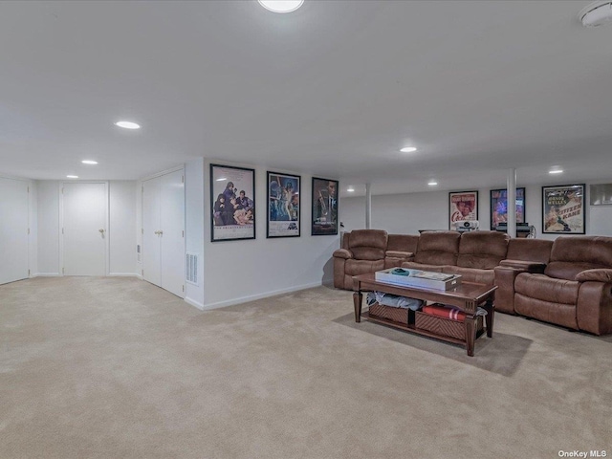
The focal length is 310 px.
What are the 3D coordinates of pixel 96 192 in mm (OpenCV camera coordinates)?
(-4415, -774, 6508)

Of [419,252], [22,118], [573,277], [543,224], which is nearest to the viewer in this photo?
[22,118]

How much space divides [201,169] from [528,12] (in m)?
3.65

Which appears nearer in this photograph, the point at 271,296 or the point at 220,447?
the point at 220,447

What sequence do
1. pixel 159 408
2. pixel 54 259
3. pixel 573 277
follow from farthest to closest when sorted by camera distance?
pixel 54 259
pixel 573 277
pixel 159 408

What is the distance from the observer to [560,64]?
65.8 inches

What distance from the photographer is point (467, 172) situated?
5.72m

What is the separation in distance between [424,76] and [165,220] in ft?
15.0

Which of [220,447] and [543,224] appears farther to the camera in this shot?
[543,224]

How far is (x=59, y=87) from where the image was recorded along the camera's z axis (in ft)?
6.20

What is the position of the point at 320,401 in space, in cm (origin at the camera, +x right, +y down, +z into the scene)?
(10, 113, 204)

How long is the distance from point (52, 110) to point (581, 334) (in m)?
5.24

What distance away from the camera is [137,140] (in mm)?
3156

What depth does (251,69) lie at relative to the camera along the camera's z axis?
1685 millimetres

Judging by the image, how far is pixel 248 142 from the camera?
3297 millimetres

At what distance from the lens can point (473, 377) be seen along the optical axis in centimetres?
234

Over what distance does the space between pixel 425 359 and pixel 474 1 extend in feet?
8.23

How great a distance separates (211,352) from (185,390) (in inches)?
24.2

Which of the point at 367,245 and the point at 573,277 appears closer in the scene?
the point at 573,277

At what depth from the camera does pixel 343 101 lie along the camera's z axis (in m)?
2.16

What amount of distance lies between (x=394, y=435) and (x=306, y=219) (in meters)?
4.09

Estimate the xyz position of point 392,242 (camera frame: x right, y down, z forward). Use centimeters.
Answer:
(159, 24, 570)

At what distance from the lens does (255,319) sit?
3.71 meters
